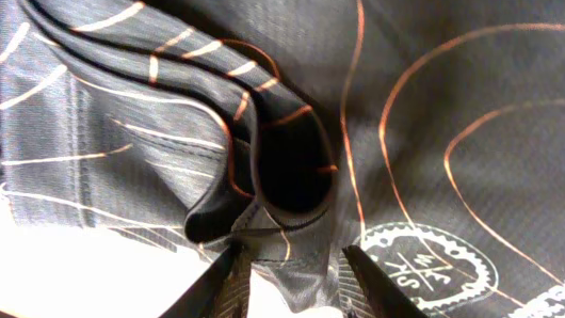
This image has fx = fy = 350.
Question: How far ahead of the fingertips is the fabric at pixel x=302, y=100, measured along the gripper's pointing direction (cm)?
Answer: 1.7

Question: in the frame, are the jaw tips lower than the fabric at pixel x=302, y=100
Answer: yes

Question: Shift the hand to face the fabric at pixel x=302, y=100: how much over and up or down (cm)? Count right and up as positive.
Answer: (+0.2, +4.1)

